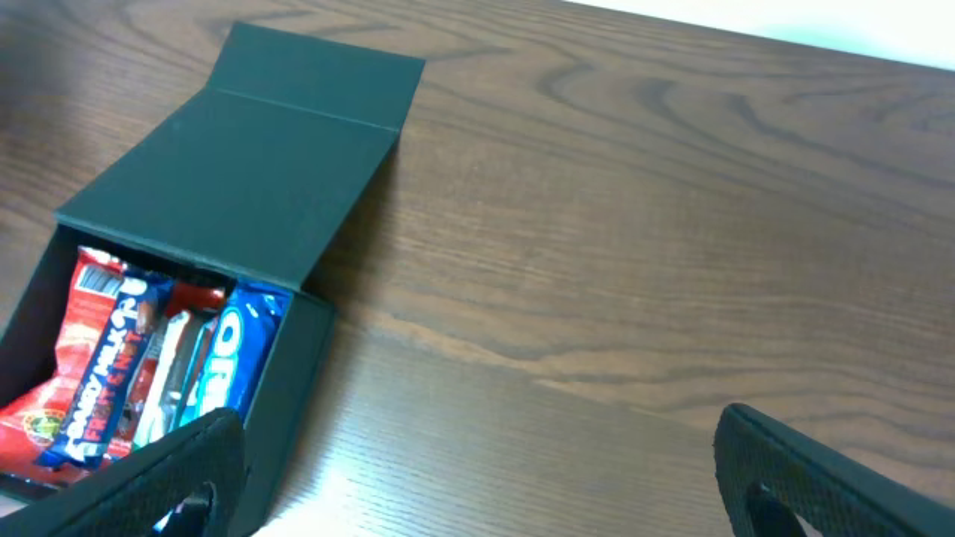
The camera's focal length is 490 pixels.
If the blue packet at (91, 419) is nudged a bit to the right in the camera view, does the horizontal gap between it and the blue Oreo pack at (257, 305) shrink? Yes.
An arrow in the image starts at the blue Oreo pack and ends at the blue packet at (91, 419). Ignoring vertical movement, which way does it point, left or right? Left.
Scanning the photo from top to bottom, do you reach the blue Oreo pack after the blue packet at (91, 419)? No.
